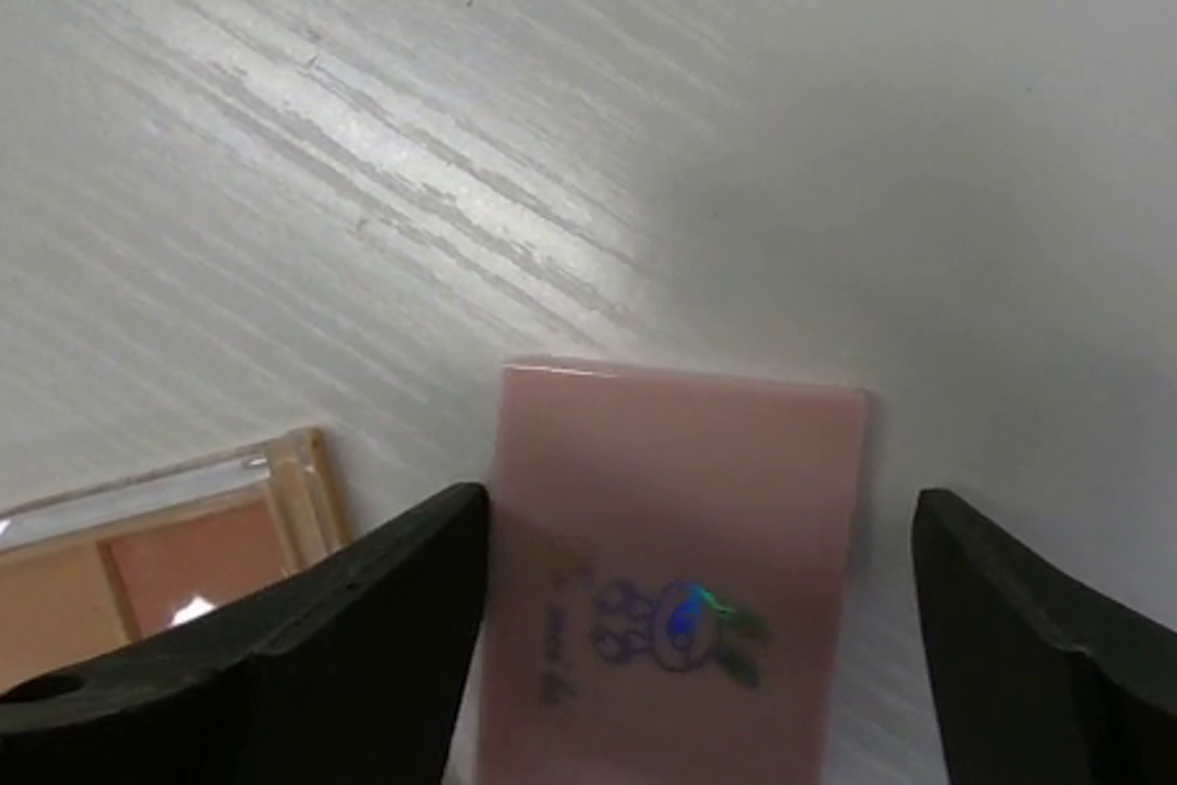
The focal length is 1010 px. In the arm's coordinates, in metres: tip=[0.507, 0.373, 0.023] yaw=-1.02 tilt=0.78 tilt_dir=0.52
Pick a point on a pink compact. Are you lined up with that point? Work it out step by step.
Pink compact: pixel (673, 509)
Going straight down, the gripper lands at: (698, 509)
Gap right in the image: about -0.004 m
Gap up in the image: about 0.001 m
Image right, in the arm's axes = (cos(yaw), sin(yaw)) = (cos(-1.02), sin(-1.02)) = (0.523, -0.852)
Image up, in the arm's axes = (-sin(yaw), cos(yaw)) = (0.852, 0.523)
Move = gap right * image right + gap up * image up = -0.004 * (0.523, -0.852) + 0.001 * (0.852, 0.523) = (-0.001, 0.004) m
Target = tip + move = (0.507, 0.373) + (-0.001, 0.004) = (0.506, 0.377) m
Distance to move = sqrt((-0.001)^2 + 0.004^2) = 0.004 m
Lined up (within 0.02 m)? 0.004 < 0.02, so yes
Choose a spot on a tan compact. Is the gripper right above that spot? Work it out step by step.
Tan compact: pixel (16, 593)
Going straight down, the gripper lands at: (698, 509)
Gap right in the image: about -0.099 m
Gap up in the image: about -0.012 m
Image right, in the arm's axes = (cos(yaw), sin(yaw)) = (cos(-1.02), sin(-1.02)) = (0.523, -0.852)
Image up, in the arm's axes = (-sin(yaw), cos(yaw)) = (0.852, 0.523)
Move = gap right * image right + gap up * image up = -0.099 * (0.523, -0.852) + (-0.012) * (0.852, 0.523) = (-0.062, 0.078) m
Target = tip + move = (0.507, 0.373) + (-0.062, 0.078) = (0.445, 0.451) m
Distance to move = sqrt((-0.062)^2 + 0.078^2) = 0.100 m
Lined up (within 0.02 m)? 0.100 >= 0.02, so no
